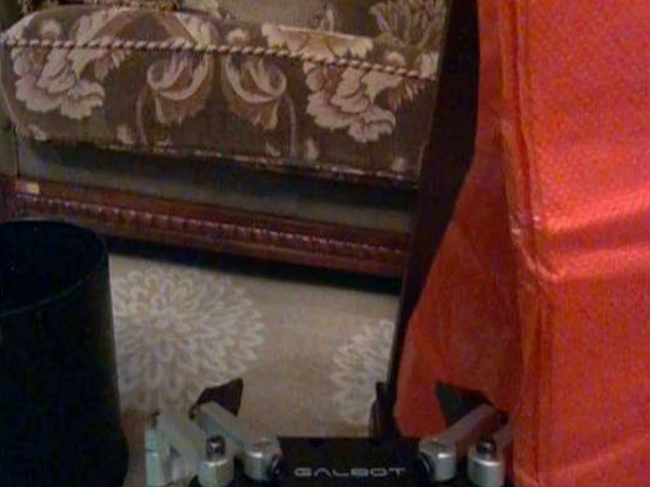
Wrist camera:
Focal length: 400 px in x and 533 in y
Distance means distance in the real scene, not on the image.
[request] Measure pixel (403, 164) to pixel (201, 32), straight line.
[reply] Roughly 46.4 centimeters.
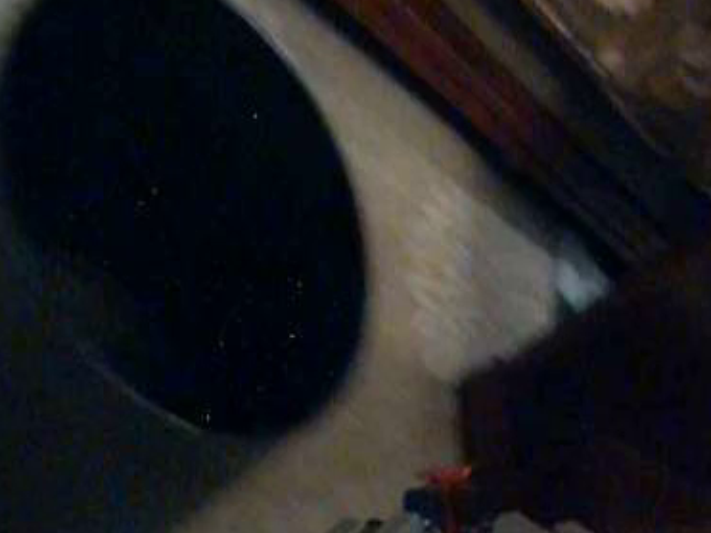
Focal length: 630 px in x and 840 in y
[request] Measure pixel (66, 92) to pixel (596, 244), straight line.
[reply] Roughly 115.6 centimeters.
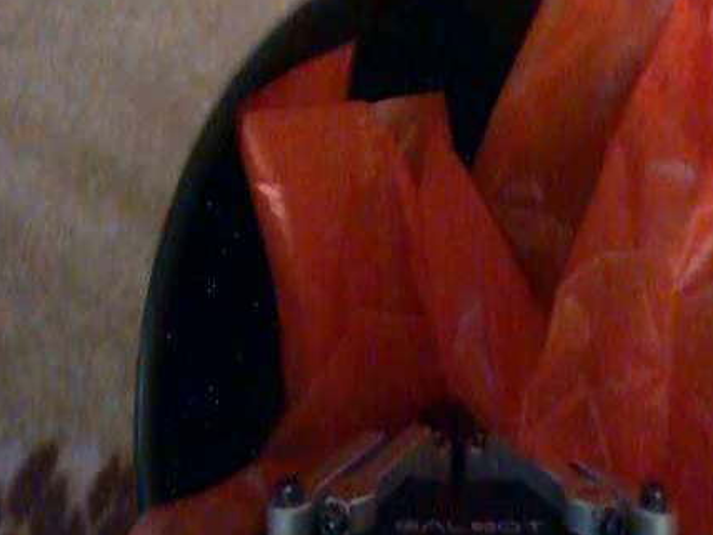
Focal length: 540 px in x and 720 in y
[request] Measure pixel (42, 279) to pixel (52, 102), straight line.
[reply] Roughly 9.5 centimeters.
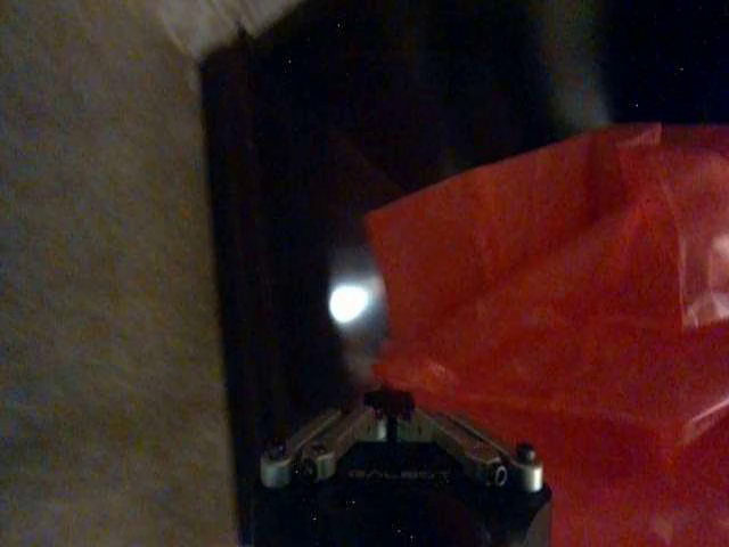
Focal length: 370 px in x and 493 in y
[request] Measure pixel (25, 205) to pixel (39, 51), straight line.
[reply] Roughly 10.4 centimeters.
